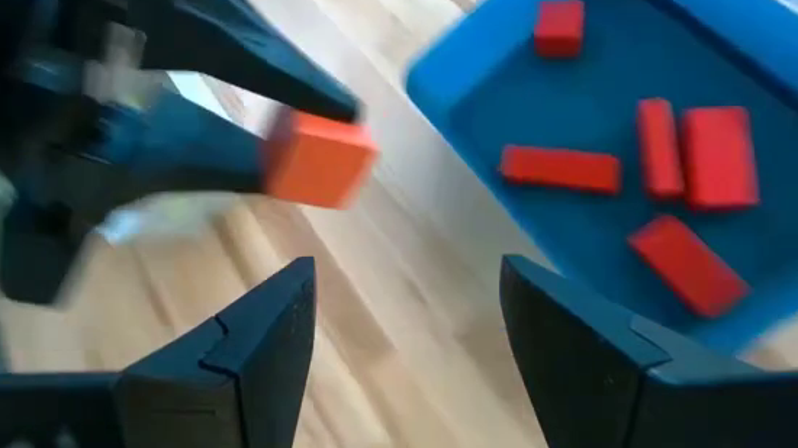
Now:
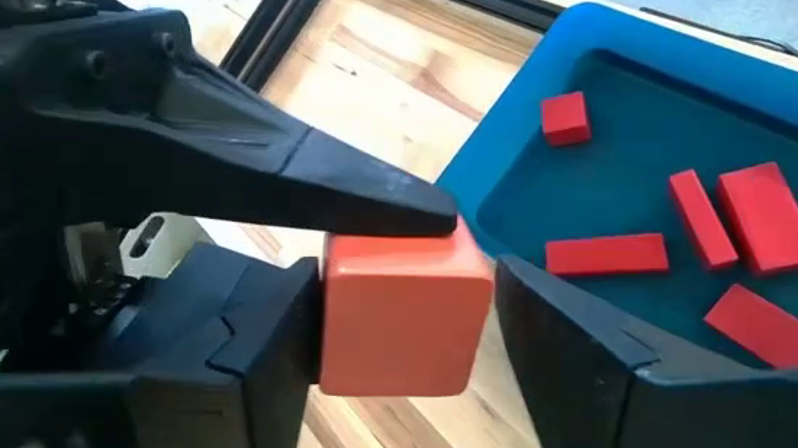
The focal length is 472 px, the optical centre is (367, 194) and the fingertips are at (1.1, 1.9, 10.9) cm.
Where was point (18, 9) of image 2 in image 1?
out of view
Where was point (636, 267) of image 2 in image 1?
[584, 184]
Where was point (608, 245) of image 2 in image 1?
[564, 157]
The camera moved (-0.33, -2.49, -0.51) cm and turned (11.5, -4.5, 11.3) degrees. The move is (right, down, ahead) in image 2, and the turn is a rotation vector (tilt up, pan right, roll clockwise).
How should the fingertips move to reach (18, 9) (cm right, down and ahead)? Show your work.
In image 1: out of view, so can't triangulate
Depth by eye: about 9.2 cm
Right of the camera: about -6.9 cm
Down from the camera: about -3.7 cm
From the fingertips = (right, down, depth) - fingertips = (-6.9, -3.7, 9.2) - (1.1, 1.9, 10.9) = (-8.0, -5.6, -1.7) cm
Between the fingers? no
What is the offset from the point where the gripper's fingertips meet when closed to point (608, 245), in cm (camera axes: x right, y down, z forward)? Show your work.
In image 1: (564, 157)
Lens distortion: small
Without the rotation = (564, 157) rotated by (-11.5, 4.5, -11.3) degrees = (606, 209)
Disparity in y = 209 - 245 = -36 px
Pixels from centre = 209 - 194 = 15 px
Depth = (focal length * move down - pixels from centre * move ahead) / disparity = (472 * (-2.49) - 15 * (-0.51)) / (-36) = (-1175.28 - (-7.65)) / (-36) = -1167.63 / (-36) = 32.4 cm
Right of the camera = (x - centre x) * depth / focal length = (608 - 367) * 32.4 / 472 = 16.5 cm
Down from the camera = (y - centre y) * depth / focal length = (245 - 194) * 32.4 / 472 = 3.5 cm
From the fingertips = (right, down, depth) - fingertips = (16.5, 3.5, 32.4) - (1.1, 1.9, 10.9) = (15.4, 1.6, 21.5) cm
Between the fingers? no
